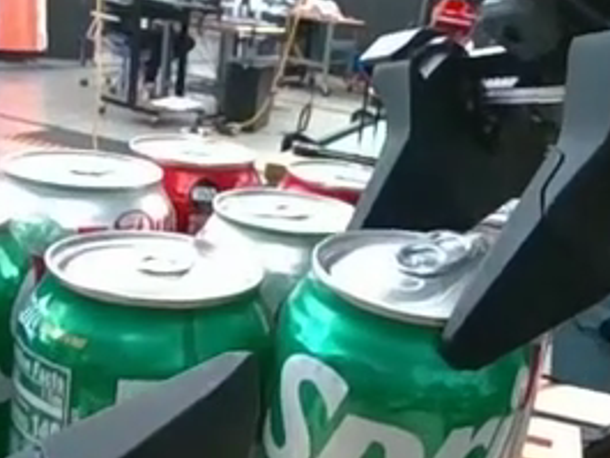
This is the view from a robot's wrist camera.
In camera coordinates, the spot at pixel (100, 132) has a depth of 17ft.
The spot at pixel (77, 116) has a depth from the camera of 18ft.
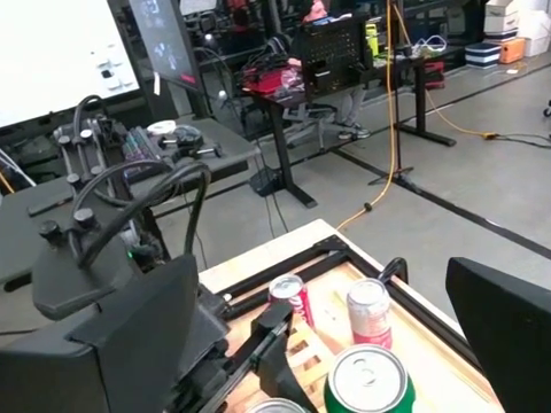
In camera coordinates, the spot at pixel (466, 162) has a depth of 9ft.
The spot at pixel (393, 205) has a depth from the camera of 8ft.
